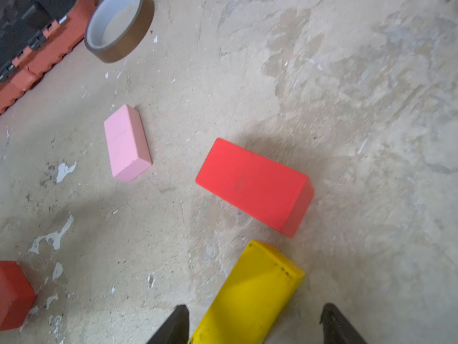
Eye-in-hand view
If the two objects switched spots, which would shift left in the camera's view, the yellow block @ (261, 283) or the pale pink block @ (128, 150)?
the yellow block
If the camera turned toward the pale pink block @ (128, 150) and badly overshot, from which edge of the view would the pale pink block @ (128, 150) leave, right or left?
right
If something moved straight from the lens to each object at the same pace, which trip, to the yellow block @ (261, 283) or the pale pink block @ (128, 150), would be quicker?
the yellow block
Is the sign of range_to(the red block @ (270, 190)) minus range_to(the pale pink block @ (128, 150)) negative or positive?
negative
